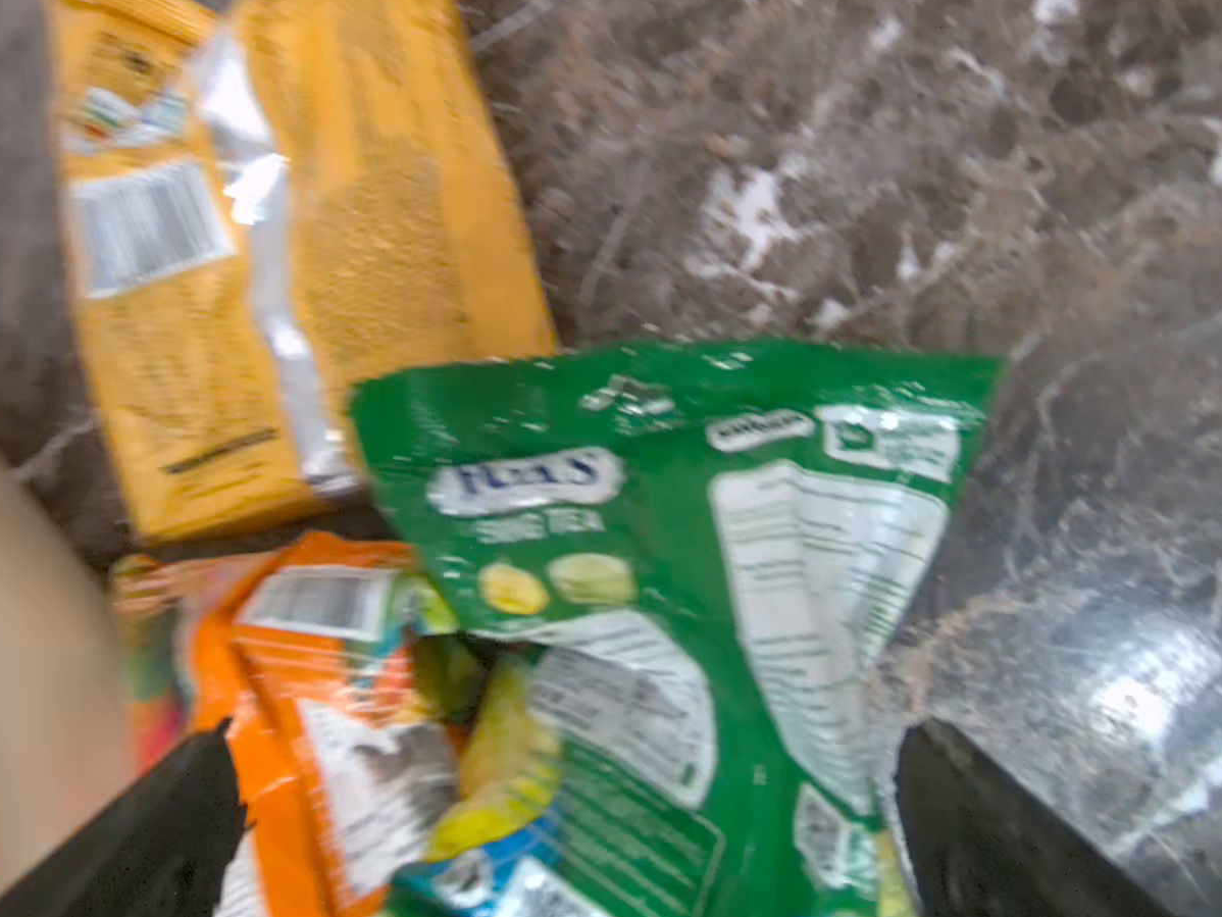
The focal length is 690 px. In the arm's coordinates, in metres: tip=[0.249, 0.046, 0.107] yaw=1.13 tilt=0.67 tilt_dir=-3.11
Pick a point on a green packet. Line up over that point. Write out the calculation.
Green packet: at (666, 515)
Going straight down, the gripper lands at: (662, 658)
Offset right in the image ≈ 0.003 m
Offset up in the image ≈ 0.029 m
Image right, in the arm's axes = (cos(yaw), sin(yaw)) = (cos(1.13), sin(1.13)) = (0.427, 0.904)
Image up, in the arm's axes = (-sin(yaw), cos(yaw)) = (-0.904, 0.427)
Move = offset right × image right + offset up × image up = 0.003 × (0.427, 0.904) + 0.029 × (-0.904, 0.427) = (-0.025, 0.015) m
Target = tip + move = (0.249, 0.046) + (-0.025, 0.015) = (0.224, 0.061) m
Distance to move = √((-0.025)² + 0.015²) = 0.029 m
Lined up to begin with (within 0.02 m)? 0.029 ≥ 0.02, so no
